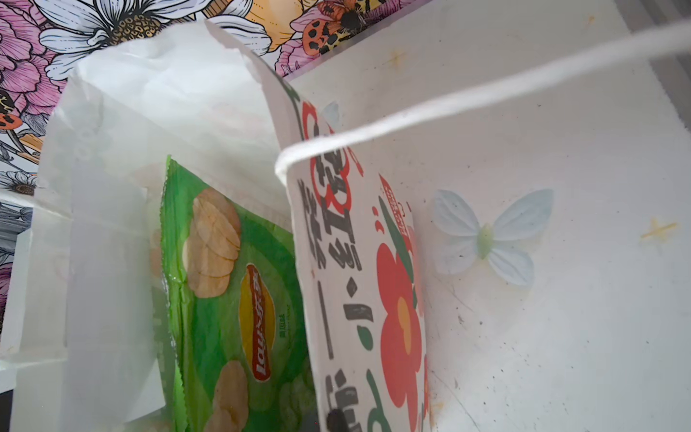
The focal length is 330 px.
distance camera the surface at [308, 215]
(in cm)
About 10.7 cm from the camera.
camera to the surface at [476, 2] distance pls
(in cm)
Around 40.1 cm.
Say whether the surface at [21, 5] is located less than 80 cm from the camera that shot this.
yes
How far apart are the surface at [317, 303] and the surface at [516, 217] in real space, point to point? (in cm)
The distance is about 27.8 cm.
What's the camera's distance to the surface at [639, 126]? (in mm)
The camera is 302 mm from the surface at [639, 126].
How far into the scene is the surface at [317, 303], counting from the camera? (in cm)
Around 9.4 cm.
